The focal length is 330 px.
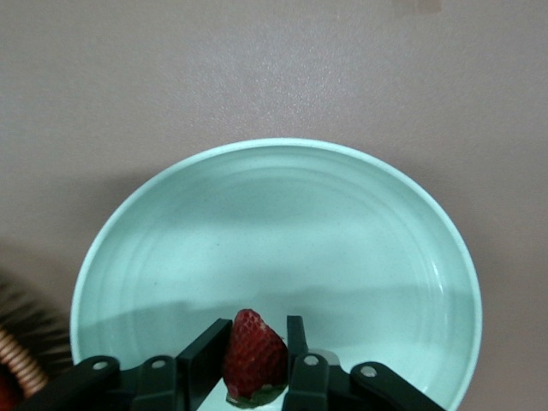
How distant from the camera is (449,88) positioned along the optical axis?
16.3cm

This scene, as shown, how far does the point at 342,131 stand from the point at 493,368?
0.547ft

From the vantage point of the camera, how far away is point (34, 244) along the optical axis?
0.559ft

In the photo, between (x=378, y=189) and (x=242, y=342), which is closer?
(x=242, y=342)

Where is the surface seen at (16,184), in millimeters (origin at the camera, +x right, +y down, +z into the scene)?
(-130, -12, 164)

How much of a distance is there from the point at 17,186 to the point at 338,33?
175 millimetres

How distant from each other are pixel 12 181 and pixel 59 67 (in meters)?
0.061

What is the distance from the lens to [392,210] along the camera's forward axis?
0.161 meters

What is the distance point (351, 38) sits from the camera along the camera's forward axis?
0.514 ft

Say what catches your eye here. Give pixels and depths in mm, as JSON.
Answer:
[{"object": "red strawberry", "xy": [254, 355], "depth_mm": 131}, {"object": "plate", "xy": [282, 223], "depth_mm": 166}]

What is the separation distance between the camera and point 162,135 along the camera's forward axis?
0.162 m

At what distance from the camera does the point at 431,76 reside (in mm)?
161

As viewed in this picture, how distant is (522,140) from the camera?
0.169 m

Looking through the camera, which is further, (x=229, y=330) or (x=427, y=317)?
(x=427, y=317)

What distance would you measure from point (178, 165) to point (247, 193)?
0.118ft

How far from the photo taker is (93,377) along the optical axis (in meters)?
0.104

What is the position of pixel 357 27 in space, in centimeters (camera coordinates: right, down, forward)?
(3.8, -8.6, 15.6)
